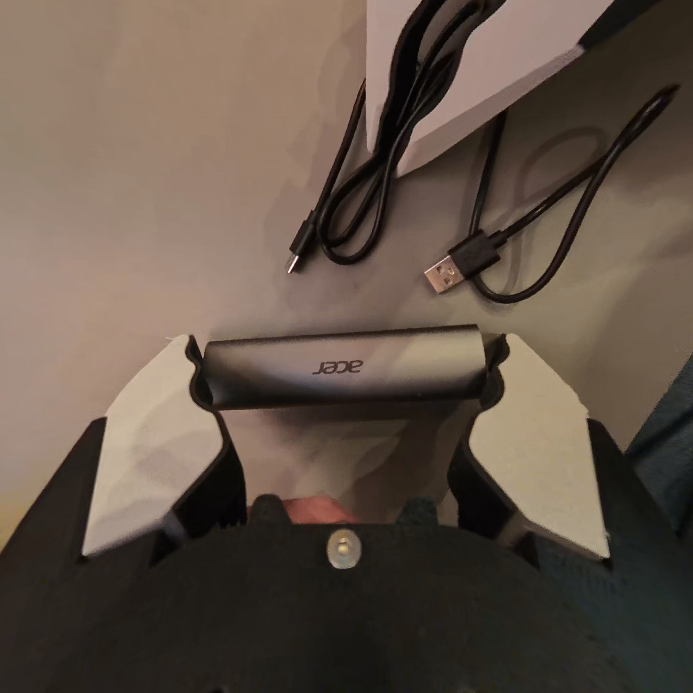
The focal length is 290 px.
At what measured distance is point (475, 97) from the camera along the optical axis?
83 mm

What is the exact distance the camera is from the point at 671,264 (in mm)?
124

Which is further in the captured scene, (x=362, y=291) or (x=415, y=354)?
(x=362, y=291)

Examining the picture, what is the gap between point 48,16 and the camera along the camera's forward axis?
0.400 ft

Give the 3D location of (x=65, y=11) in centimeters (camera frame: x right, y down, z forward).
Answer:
(-11.7, -14.0, 12.1)

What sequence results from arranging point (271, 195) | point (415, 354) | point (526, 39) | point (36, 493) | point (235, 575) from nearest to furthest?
point (235, 575), point (526, 39), point (415, 354), point (271, 195), point (36, 493)

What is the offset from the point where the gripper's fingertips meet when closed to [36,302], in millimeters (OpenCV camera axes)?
(-153, -12, 0)

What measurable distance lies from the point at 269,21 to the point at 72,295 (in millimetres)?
150

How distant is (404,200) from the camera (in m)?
0.126

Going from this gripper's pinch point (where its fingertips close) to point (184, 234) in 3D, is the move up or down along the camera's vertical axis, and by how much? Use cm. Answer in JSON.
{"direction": "up", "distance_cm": 4.2}

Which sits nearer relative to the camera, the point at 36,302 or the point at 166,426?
the point at 166,426

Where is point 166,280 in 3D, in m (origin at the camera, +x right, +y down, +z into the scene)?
(-0.085, -0.031, 0.138)

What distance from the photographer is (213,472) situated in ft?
0.214

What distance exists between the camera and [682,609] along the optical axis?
0.045 m

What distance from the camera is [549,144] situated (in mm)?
119

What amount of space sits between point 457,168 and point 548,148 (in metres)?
0.037

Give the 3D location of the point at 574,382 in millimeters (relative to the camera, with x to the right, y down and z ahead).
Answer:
(105, 16, 134)

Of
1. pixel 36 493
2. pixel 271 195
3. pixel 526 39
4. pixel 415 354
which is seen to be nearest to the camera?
pixel 526 39

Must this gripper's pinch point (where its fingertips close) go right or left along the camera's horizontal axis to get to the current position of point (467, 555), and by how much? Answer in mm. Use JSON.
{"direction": "right", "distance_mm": 20}

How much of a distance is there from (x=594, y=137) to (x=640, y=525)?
141 mm

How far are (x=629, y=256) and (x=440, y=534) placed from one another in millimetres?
146

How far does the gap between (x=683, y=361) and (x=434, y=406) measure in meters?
0.111

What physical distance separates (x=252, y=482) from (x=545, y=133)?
0.208 m

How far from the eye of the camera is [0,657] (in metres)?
0.041

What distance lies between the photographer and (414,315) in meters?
0.134

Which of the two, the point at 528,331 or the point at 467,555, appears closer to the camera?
the point at 467,555

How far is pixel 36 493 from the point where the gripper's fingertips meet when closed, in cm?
19.6
